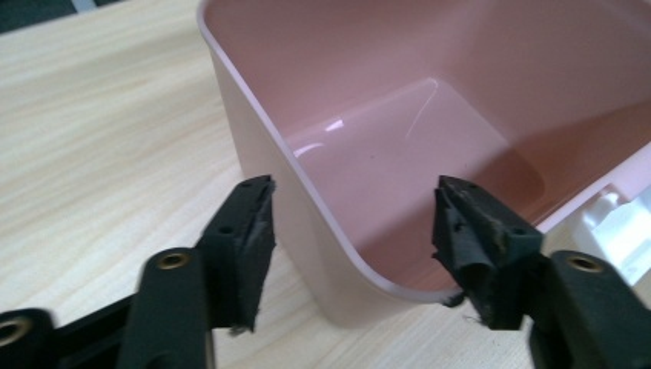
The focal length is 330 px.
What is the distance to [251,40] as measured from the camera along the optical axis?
18.5cm

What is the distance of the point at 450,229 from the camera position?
0.089 meters

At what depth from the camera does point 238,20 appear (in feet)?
0.566

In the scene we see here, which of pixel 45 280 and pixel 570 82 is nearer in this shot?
pixel 45 280

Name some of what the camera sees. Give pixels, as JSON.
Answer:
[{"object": "corner wall", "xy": [307, 231]}]

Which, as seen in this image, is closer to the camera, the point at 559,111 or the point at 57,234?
the point at 57,234

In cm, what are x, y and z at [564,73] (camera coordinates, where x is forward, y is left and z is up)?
(22.4, -16.2, 7.6)

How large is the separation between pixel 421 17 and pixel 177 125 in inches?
8.12

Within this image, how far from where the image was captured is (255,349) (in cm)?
19.3

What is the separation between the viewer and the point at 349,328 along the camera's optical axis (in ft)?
0.641

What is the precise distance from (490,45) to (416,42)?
0.187 feet

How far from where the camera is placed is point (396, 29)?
0.246 meters

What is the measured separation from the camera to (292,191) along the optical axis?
4.20 inches

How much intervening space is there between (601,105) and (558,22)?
0.198 ft

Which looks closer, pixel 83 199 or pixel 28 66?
pixel 83 199

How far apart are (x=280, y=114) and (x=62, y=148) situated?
16.4 centimetres

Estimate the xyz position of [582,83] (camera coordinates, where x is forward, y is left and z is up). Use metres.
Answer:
(0.217, -0.169, 0.066)

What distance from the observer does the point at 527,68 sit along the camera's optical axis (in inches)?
9.58
